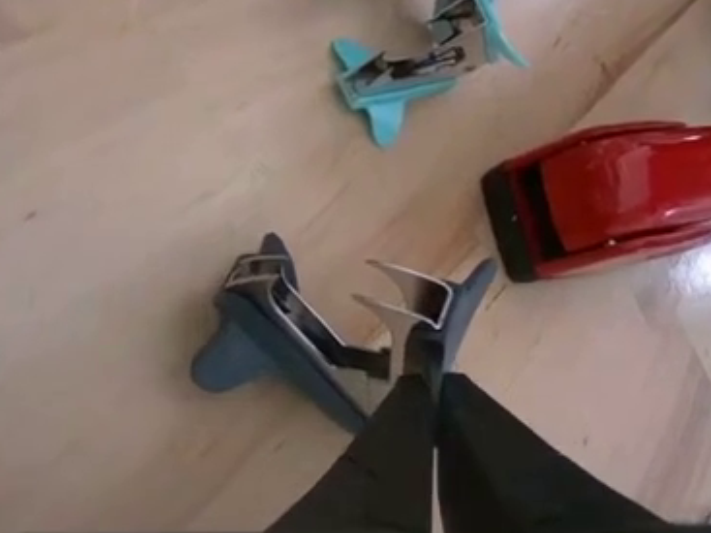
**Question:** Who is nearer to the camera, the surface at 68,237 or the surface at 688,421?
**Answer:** The surface at 68,237.

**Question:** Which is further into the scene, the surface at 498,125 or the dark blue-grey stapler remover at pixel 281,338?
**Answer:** The surface at 498,125.

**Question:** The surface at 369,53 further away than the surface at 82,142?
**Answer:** Yes.

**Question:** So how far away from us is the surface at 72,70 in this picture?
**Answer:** 12.8 cm.

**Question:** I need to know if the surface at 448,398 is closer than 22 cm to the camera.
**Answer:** Yes.

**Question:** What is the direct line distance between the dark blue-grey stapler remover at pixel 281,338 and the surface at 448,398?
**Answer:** 4.4 cm.

